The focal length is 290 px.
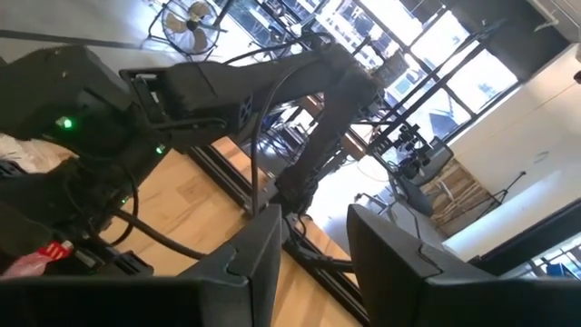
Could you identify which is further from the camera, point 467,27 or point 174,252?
point 467,27

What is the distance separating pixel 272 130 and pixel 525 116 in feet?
10.848

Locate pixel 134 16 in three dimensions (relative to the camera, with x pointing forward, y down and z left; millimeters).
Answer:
(2967, -1524, 1608)

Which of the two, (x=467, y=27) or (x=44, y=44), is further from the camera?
(x=467, y=27)

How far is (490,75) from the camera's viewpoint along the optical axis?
384.6 cm

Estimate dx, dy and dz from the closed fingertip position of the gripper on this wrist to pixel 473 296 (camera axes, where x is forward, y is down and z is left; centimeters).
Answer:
(-6.5, 0.1, -1.7)

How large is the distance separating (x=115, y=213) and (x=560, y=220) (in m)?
0.659

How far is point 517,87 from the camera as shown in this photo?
371.8cm

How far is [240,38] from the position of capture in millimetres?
4159

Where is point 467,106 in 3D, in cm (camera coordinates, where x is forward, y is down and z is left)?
(397.3, -81.1, -237.9)

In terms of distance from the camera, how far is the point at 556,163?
367.0 centimetres

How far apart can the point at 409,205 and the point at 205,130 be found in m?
3.404

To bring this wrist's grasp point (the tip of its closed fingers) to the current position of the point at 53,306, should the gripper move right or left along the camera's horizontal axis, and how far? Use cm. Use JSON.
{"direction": "left", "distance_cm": 3.8}

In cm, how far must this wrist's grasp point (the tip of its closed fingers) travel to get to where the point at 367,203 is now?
350.3

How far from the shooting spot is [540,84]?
3.616 m

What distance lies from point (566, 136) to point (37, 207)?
16.051 ft

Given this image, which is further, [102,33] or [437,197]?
[437,197]

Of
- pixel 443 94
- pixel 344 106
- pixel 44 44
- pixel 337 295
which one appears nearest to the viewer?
pixel 344 106

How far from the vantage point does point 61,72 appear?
0.192m

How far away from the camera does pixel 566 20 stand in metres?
3.382

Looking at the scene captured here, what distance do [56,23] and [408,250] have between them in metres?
2.813

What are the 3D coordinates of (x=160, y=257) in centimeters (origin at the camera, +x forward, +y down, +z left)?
(45.8, 14.3, 20.7)

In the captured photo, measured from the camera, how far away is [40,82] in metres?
0.190

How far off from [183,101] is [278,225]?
0.203 m

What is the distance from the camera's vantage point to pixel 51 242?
0.210 metres

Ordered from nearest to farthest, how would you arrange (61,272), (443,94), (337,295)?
(61,272) → (337,295) → (443,94)

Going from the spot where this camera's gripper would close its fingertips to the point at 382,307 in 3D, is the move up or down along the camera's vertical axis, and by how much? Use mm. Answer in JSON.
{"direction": "down", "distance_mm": 18}
